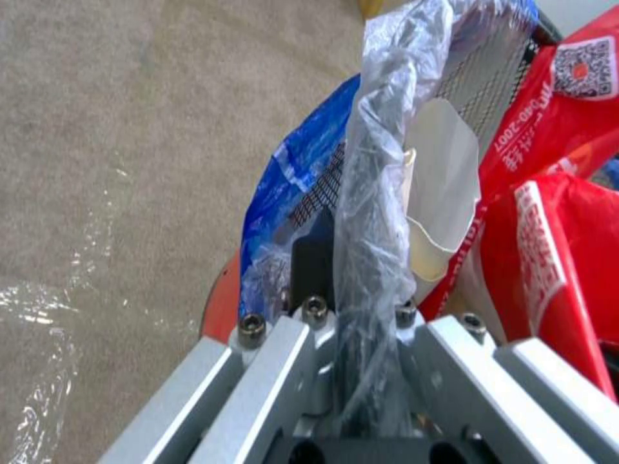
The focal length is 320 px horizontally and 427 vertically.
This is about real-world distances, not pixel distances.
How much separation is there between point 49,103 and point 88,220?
17.8 cm

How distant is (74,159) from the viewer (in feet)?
1.551

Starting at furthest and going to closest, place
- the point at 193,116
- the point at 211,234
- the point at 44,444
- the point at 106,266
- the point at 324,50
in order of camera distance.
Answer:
the point at 324,50, the point at 193,116, the point at 211,234, the point at 106,266, the point at 44,444

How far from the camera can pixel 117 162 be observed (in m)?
0.500

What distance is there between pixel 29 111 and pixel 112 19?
0.231 m

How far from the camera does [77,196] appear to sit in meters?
0.453

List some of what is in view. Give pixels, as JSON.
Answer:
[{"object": "crinkled clear liner", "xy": [378, 160]}]

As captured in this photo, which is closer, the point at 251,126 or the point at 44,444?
the point at 44,444

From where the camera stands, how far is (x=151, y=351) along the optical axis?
0.412m

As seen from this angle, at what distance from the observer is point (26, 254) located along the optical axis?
0.398m

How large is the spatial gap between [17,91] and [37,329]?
0.989ft

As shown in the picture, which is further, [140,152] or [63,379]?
[140,152]

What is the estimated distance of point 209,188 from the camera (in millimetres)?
550

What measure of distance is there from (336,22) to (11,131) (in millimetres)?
832

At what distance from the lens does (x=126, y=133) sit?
52.7 centimetres

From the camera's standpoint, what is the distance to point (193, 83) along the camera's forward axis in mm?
635

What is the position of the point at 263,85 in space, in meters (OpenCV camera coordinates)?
(-0.105, -0.249, 0.718)

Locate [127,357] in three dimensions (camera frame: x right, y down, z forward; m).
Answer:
(-0.233, 0.124, 0.397)
